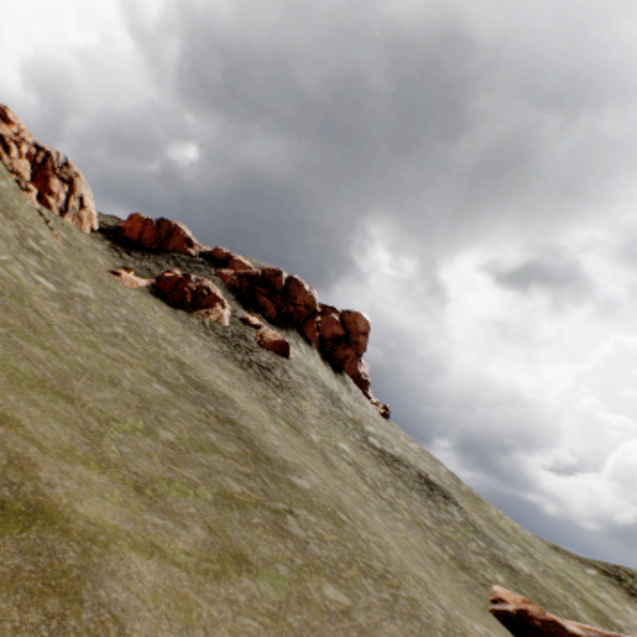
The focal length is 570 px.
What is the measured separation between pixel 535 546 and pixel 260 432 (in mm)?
41116

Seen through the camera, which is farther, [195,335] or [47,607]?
[195,335]

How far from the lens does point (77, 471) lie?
12658 mm

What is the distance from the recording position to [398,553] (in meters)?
22.9

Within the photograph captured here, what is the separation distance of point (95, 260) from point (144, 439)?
91.0ft

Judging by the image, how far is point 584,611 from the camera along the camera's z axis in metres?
38.0

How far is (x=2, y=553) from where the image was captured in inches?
340

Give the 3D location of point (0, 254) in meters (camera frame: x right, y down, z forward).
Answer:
(-13.61, -2.65, 23.81)

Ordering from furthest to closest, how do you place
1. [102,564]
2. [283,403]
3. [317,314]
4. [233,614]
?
[317,314] → [283,403] → [233,614] → [102,564]

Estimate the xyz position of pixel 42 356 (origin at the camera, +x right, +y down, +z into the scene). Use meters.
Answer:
(-8.82, 1.25, 17.42)

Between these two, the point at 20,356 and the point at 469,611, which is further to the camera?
the point at 469,611

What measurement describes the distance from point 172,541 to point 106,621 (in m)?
4.30

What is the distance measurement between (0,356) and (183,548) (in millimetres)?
7454

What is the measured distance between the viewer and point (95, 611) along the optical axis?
28.7ft

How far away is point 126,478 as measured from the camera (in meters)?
14.4

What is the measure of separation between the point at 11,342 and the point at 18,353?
1.83ft

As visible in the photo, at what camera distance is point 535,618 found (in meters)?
27.3

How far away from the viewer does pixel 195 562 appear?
1279 centimetres

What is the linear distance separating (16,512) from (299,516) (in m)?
11.4

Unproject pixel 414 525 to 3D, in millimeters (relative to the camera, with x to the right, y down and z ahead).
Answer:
(5465, 12093, 32549)

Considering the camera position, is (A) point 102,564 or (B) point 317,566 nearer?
(A) point 102,564

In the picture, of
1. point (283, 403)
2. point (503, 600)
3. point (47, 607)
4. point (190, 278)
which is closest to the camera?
point (47, 607)

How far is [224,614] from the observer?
1152 cm
